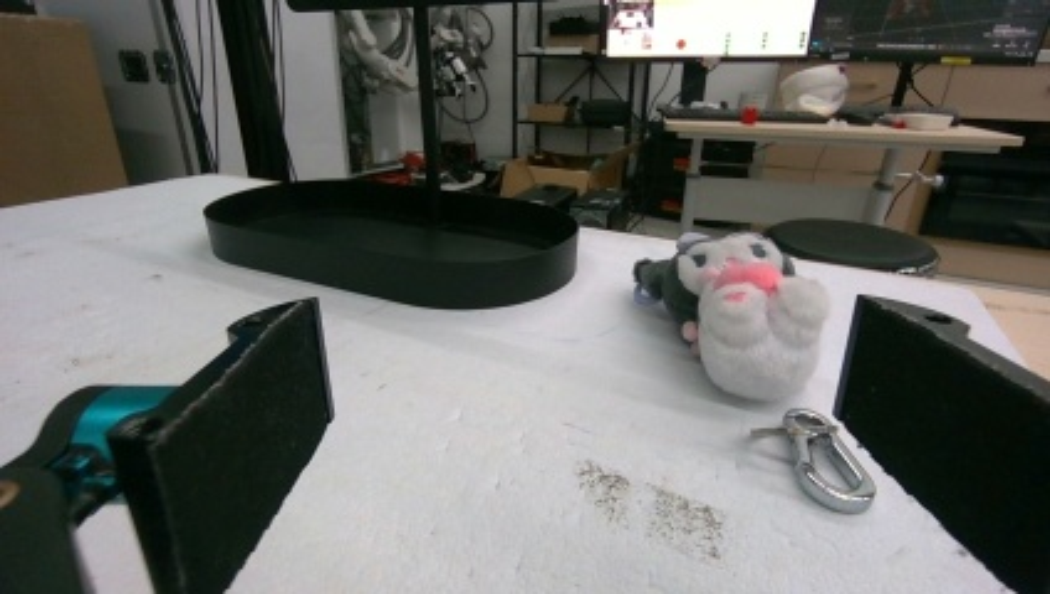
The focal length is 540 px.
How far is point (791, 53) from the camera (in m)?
1.591
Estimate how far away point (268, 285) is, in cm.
34.5
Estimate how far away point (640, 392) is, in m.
0.239
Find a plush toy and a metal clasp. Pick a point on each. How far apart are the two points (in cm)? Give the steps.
Plush toy: pixel (749, 310), depth ≈ 21.0 cm
Metal clasp: pixel (811, 431), depth ≈ 20.2 cm
Offset across the image ≈ 5.0 cm
Depth offset = 21.0 - 20.2 = 0.8 cm
Distance = sqrt(offset across the image^2 + depth offset^2) = sqrt(5.0^2 + 0.8^2) = 5.1 cm
